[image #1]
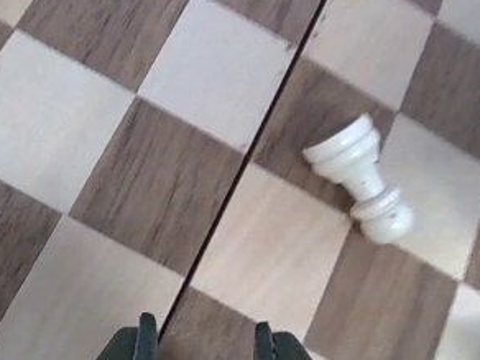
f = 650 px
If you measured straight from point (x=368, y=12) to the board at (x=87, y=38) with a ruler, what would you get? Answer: 72 mm
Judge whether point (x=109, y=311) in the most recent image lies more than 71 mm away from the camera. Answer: Yes
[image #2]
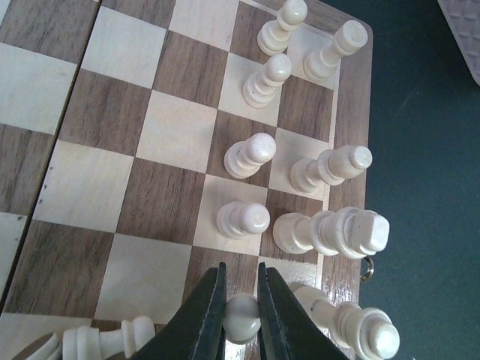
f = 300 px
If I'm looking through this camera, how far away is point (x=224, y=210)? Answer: 120 mm
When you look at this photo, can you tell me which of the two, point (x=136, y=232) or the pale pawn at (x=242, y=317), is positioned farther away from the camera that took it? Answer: Point (x=136, y=232)
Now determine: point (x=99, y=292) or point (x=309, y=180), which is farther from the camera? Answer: Point (x=309, y=180)
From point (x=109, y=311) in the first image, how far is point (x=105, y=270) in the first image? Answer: 8 mm
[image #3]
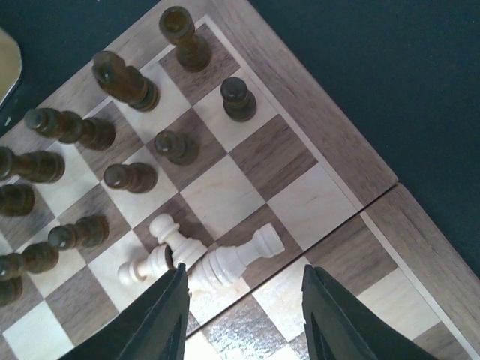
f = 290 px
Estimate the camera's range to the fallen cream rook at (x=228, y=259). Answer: 126 mm
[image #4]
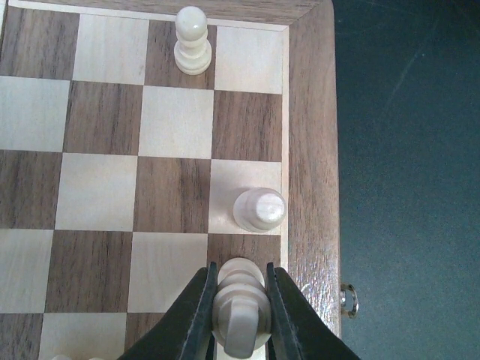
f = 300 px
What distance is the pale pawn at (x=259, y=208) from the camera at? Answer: 80 mm
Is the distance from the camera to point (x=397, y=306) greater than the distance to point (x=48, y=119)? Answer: Yes
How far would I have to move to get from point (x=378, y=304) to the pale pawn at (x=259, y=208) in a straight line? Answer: 105 mm
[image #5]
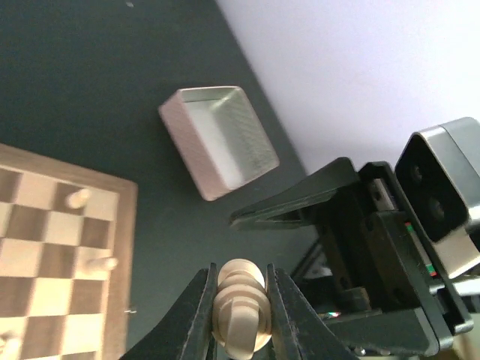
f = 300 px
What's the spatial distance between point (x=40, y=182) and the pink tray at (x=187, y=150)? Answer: 211 mm
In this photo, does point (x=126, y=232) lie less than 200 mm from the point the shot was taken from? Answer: No
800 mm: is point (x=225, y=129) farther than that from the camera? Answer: No
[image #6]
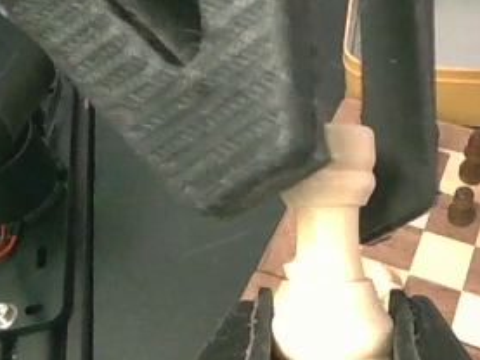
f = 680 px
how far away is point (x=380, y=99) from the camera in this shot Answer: 99 mm
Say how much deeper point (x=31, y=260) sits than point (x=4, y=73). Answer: 74 mm
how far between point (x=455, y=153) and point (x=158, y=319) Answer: 210 mm
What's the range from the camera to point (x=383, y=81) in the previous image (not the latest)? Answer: 651 mm
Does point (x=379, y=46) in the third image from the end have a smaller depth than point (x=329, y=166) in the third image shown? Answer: No
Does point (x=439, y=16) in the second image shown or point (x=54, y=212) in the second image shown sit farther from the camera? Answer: Point (x=439, y=16) in the second image shown
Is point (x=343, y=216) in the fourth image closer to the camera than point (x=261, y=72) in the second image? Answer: No
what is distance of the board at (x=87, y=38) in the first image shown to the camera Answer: 140 mm
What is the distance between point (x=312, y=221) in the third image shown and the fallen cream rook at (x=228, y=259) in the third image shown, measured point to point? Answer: 42 mm
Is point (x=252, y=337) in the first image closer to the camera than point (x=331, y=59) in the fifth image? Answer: Yes
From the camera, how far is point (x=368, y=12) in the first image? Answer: 164 mm
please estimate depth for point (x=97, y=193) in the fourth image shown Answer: 116 mm
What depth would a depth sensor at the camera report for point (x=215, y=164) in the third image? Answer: 142 mm
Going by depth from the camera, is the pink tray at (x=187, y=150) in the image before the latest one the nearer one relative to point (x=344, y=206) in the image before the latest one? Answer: No
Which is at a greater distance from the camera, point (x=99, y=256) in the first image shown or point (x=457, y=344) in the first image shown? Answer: Point (x=457, y=344) in the first image shown
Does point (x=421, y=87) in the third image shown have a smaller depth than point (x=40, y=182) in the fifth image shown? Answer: Yes
